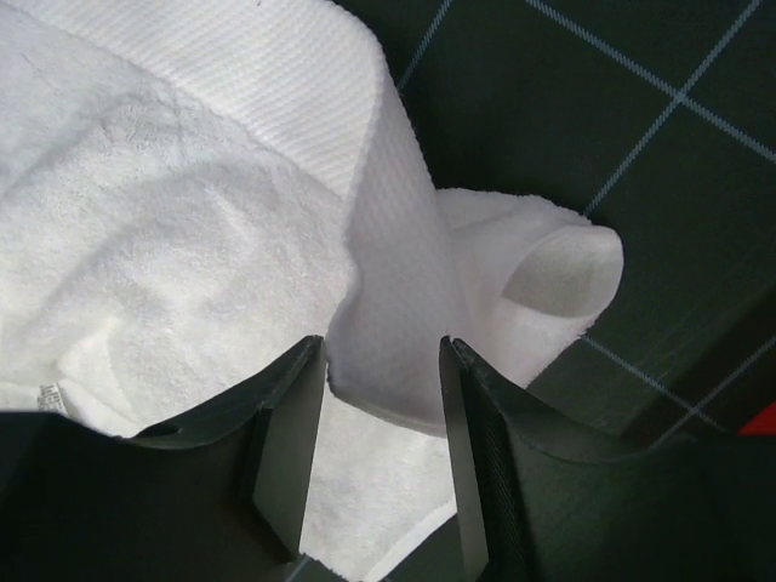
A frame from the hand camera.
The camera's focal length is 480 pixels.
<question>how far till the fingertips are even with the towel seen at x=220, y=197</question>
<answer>96mm or so.</answer>
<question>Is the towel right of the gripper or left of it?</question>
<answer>Left, that's it.</answer>
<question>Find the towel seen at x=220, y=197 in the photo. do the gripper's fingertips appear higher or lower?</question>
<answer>In the photo, the gripper's fingertips appear lower than the towel seen at x=220, y=197.</answer>
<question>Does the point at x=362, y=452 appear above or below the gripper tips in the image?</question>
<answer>In the image, the point at x=362, y=452 is below the gripper tips.</answer>
